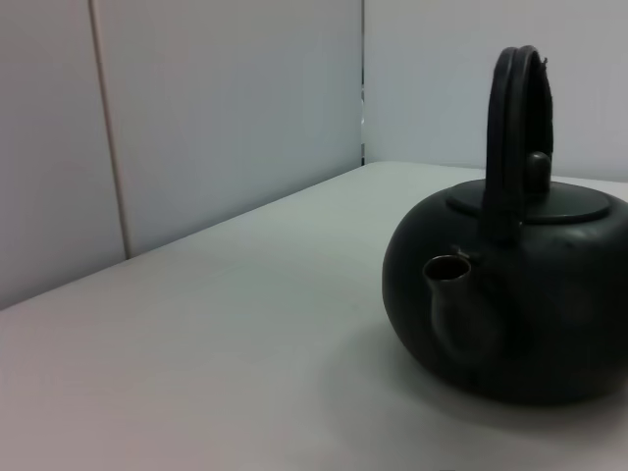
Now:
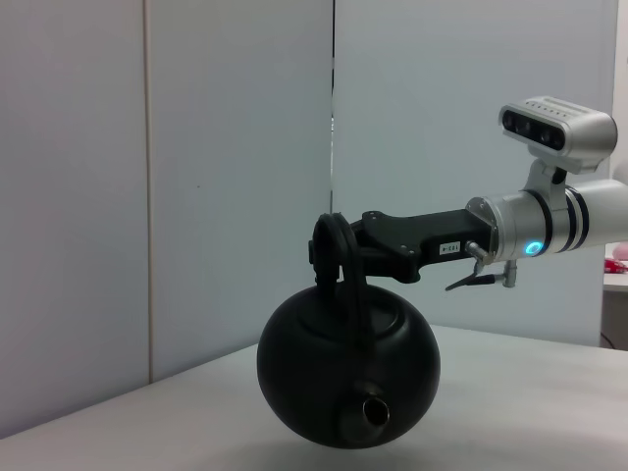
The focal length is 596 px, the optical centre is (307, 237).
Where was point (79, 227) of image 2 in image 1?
out of view
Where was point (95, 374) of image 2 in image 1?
[41, 252]
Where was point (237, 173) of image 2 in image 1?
out of view
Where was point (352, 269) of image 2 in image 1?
moved
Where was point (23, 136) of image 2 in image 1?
out of view
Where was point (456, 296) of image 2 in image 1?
hidden
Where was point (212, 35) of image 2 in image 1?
out of view
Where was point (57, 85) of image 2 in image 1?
out of view
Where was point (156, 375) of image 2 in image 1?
[135, 248]
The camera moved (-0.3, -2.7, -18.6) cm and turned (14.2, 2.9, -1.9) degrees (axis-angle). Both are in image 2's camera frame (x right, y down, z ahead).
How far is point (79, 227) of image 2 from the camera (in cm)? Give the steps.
In image 1: out of view, so can't triangulate
Depth by eye ≈ 55.5 cm
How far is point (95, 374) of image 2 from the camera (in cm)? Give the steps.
In image 1: (41, 252)
Lens distortion: small
With the camera's turn undone = (41, 252) rotated by (-14.2, -2.9, 1.9) degrees = (-10, 396)
Parallax in x = -10 − 95 = -105 px
Pixels from centre = -10 − 307 = -317 px
Depth = (focal length × move right − pixels from centre × move ahead) ÷ parallax = (596 × (-0.3) − (-317) × (-18.6)) ÷ (-105) = (-178.8 − 5896.2) ÷ (-105) = -6075 ÷ (-105) = 57.9 cm
